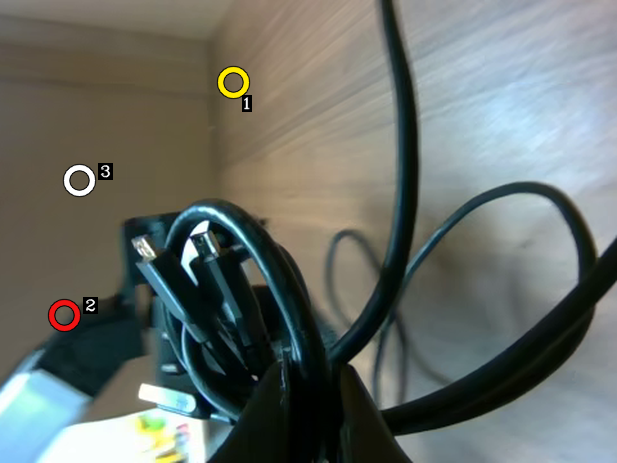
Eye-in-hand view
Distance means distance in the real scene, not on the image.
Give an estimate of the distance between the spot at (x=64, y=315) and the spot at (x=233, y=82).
Approx. 22.4 in
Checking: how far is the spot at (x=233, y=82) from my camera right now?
Approx. 29.7 in
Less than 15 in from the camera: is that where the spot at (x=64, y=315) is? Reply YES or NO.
NO
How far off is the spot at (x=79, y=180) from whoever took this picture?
Approx. 32.4 in
